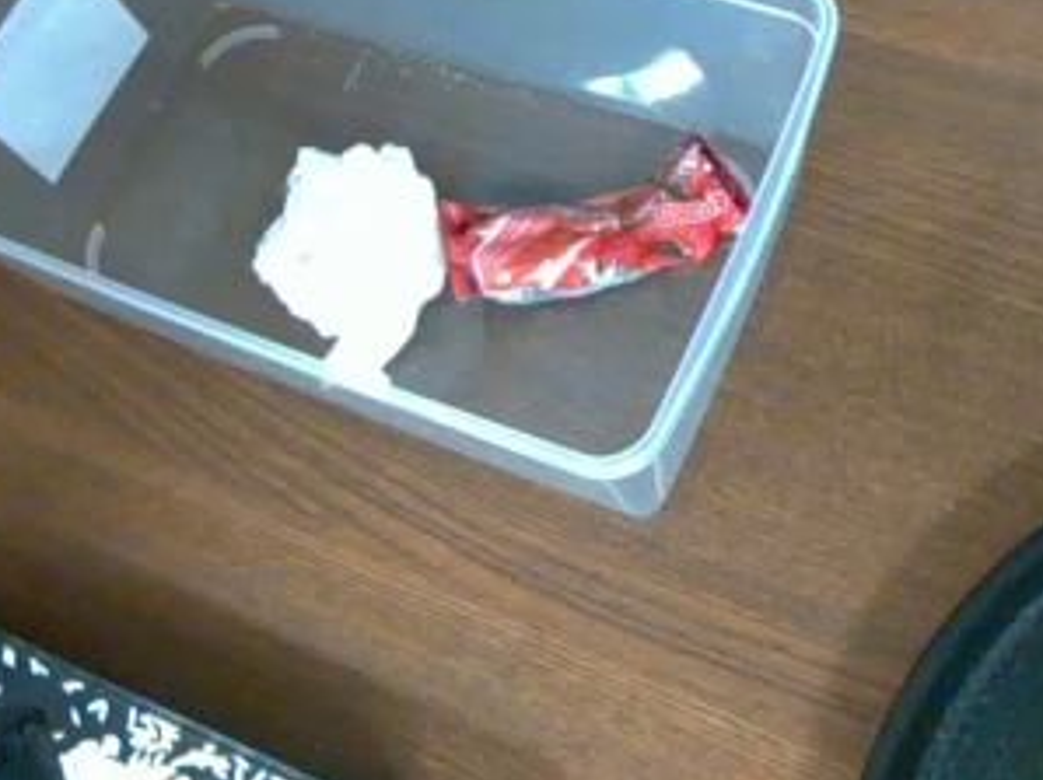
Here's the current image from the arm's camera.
What's the camera depth reading for the red wrapper at (533, 253)?
[A] 22.0 cm
[B] 5.6 cm
[C] 11.1 cm
[D] 43.5 cm
Answer: D
Depth reading at the white tissue at (348, 264)?
[A] 44.4 cm
[B] 155.6 cm
[C] 102.4 cm
[D] 67.4 cm
Answer: A
How wide is the white tissue at (348, 264) from the gripper's point of view?
[A] 3.7 cm
[B] 7.5 cm
Answer: B
